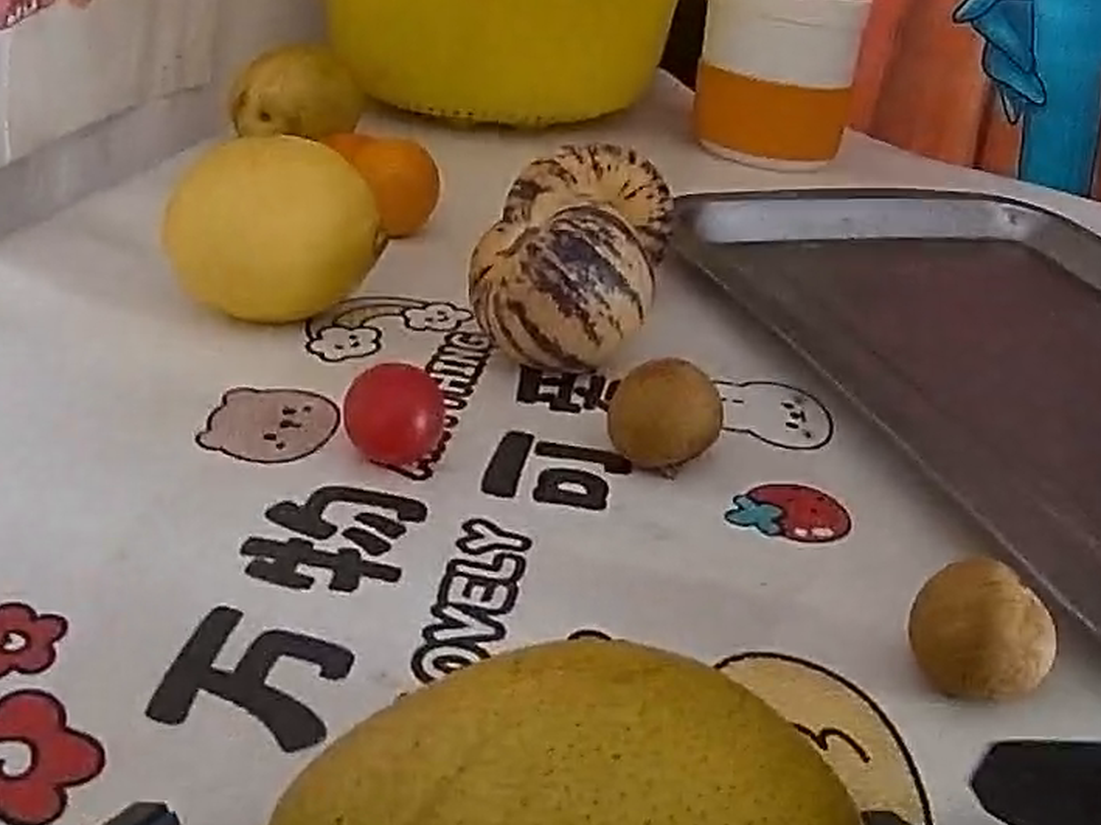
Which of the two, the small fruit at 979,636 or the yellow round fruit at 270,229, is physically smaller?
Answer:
small fruit
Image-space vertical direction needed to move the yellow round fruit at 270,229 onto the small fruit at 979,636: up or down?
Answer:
down
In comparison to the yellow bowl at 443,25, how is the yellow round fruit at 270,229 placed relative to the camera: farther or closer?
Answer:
closer
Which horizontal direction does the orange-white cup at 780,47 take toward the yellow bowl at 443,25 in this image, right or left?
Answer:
left
